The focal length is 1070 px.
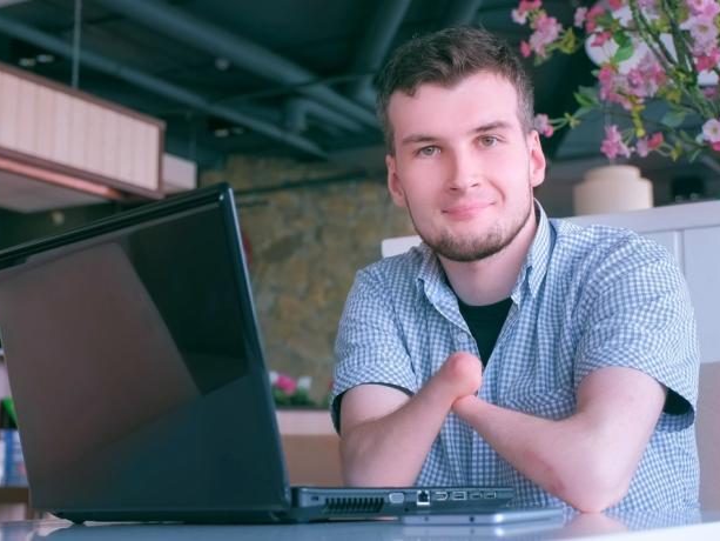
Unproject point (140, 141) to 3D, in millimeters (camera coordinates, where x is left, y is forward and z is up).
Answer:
(1363, 6641, 798)

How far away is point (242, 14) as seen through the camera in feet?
23.2

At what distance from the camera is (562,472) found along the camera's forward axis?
107cm

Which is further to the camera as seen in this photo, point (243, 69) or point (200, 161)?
point (200, 161)

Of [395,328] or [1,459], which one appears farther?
[1,459]

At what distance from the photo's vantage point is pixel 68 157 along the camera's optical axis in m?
6.14

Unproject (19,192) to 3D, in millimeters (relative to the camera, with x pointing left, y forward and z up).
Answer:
(2090, 6565, 479)

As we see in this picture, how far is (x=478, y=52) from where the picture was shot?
1389 mm

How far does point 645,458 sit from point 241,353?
755 mm

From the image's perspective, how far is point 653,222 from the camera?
1870mm

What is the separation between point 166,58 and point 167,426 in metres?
7.45

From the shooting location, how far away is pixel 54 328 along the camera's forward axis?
0.84 metres

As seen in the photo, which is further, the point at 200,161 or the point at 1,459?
the point at 200,161

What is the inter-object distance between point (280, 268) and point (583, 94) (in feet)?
26.8

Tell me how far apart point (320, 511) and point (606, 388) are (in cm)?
50

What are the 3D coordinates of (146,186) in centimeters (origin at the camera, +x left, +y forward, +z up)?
(133, 667, 52)

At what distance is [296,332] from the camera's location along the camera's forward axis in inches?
391

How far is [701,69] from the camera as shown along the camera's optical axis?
1.84 metres

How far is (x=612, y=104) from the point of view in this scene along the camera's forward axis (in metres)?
2.31

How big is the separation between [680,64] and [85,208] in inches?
252

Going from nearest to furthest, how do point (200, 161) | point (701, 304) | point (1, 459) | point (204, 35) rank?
1. point (701, 304)
2. point (1, 459)
3. point (204, 35)
4. point (200, 161)

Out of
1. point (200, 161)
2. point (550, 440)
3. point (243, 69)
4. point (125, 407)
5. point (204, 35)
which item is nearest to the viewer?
point (125, 407)

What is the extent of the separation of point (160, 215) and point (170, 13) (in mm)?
6031
